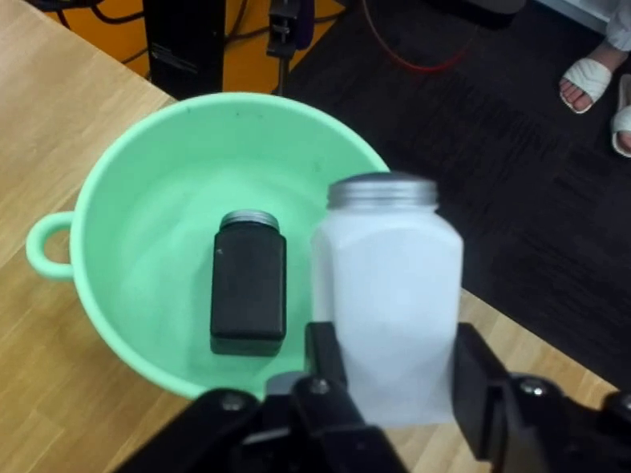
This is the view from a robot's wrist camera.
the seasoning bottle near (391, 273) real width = 4.0 centimetres
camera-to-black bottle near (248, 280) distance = 27.6 centimetres
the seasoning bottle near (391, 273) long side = 7.0 centimetres
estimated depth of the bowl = 31.3 centimetres
